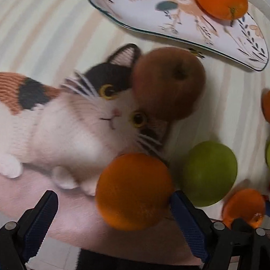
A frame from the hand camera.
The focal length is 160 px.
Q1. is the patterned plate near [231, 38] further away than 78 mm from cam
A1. Yes

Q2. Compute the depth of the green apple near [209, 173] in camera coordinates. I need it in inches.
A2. 4.7 in

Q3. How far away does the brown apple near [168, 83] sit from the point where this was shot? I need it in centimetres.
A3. 10.5 cm

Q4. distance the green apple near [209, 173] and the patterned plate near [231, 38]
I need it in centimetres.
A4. 20.5 cm

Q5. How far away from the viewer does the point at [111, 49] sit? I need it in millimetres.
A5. 155 mm

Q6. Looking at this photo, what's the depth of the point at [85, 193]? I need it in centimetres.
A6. 14.4 cm

